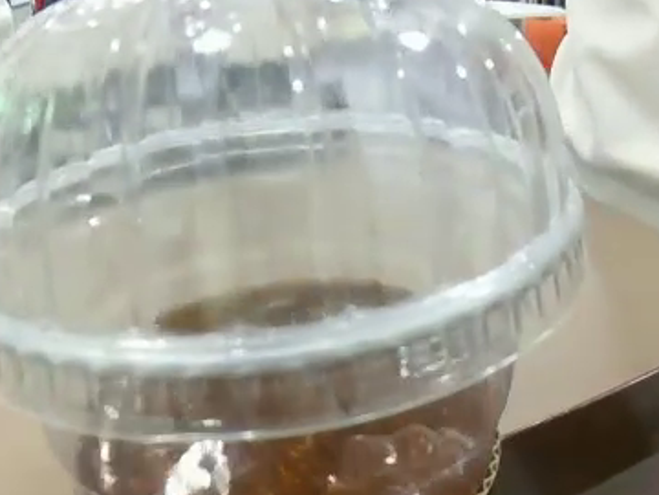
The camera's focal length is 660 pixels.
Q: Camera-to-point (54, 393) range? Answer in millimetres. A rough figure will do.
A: 71
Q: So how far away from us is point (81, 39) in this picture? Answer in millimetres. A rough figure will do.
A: 78
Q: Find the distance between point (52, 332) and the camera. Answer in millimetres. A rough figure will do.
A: 72
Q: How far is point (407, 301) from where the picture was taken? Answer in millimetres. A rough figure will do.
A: 75
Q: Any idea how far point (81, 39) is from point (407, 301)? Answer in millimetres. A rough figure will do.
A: 52
